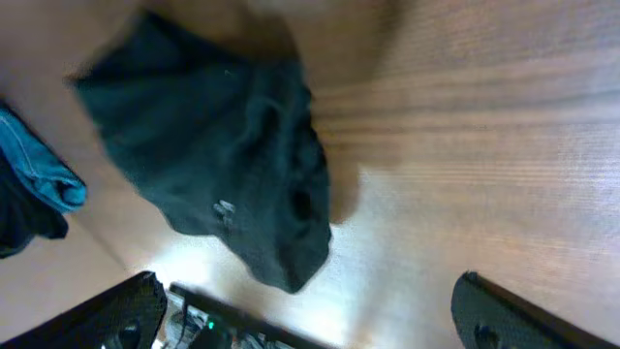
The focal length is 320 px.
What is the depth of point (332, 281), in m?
0.298
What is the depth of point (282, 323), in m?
0.458
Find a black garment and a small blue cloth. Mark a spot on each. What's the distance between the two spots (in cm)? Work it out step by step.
Black garment: at (201, 112), depth ≈ 16.9 cm
Small blue cloth: at (48, 179), depth ≈ 54.2 cm
Offset across the image ≈ 39.5 cm
Depth offset = 54.2 - 16.9 = 37.3 cm
Total distance = √(offset across the image² + depth offset²) = √(39.5² + 37.3²) = 54.3 cm
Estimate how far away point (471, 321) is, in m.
0.086
